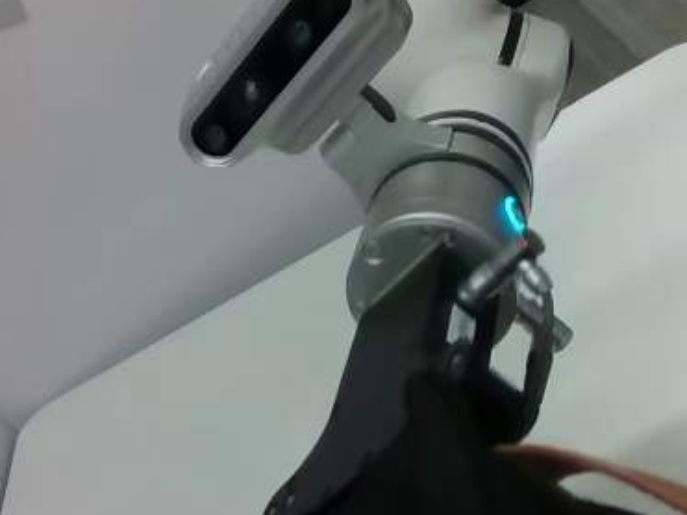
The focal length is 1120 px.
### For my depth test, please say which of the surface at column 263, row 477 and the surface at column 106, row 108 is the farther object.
It would be the surface at column 106, row 108.

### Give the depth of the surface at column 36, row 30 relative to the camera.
Estimated at 79.6 cm.

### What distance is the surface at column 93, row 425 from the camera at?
84.4 cm or so.

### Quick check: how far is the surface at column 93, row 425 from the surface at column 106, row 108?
Straight line: 23.6 cm.

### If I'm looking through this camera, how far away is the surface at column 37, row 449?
The surface at column 37, row 449 sits about 86.1 cm away.

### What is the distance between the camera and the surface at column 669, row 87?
It's 76.8 cm away.

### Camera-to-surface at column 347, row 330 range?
It's 75.2 cm away.

